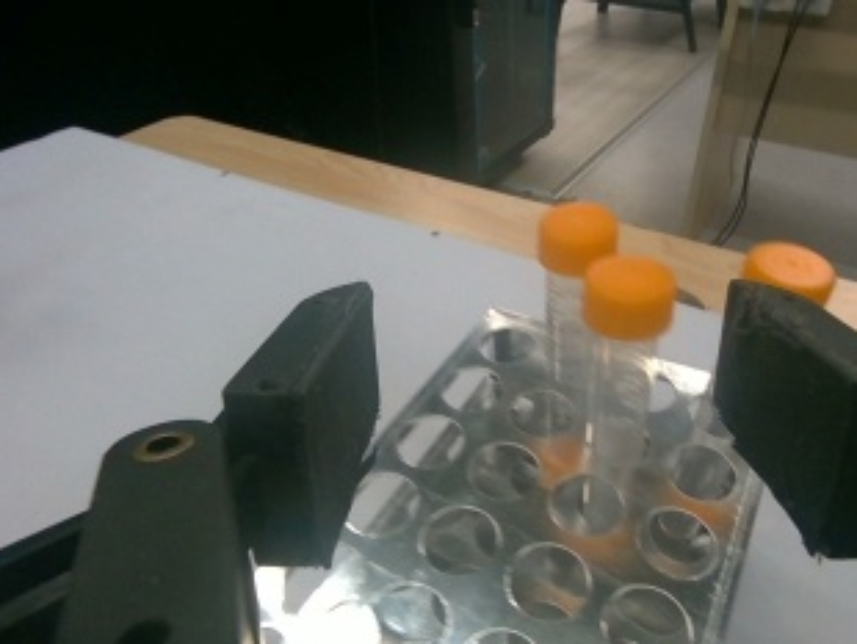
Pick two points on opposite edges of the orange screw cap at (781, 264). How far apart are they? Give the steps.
True size ≈ 2.0 cm
Edges: (747, 253), (833, 282)
Size in pixels = √((833 − 747)² + (282 − 253)²) = 91 px
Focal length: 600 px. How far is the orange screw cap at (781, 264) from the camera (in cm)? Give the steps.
Distance = focal length × true size / size in pixels = 600 × 2.0 / 91 = 13.2 cm
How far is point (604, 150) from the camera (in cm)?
216.4
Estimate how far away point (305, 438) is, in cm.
7.3
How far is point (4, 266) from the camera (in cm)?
37.4
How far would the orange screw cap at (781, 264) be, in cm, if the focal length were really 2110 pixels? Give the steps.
Distance = focal length × true size / size in pixels = 2110 × 2.0 / 91 = 46.4 cm
